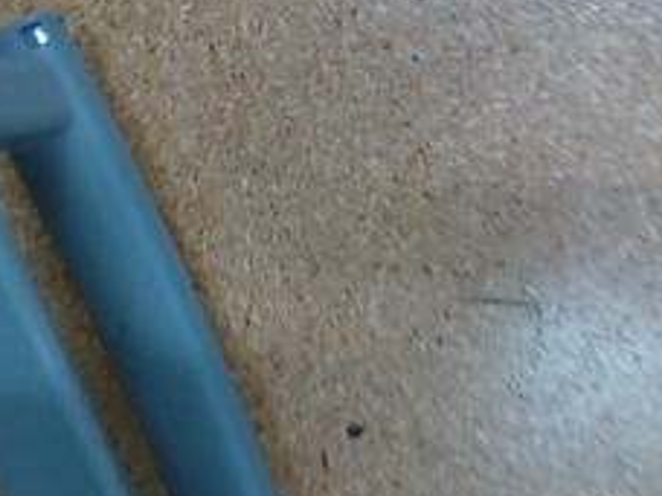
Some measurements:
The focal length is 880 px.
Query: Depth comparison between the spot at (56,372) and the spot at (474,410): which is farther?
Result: The spot at (474,410)
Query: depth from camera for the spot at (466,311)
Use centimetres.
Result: ~19.0 cm
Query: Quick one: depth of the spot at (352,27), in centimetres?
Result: ~18.1 cm
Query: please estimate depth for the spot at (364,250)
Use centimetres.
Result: ~19.2 cm
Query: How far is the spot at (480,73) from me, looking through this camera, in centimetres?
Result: ~17.8 cm
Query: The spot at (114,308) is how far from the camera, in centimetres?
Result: ~18.5 cm
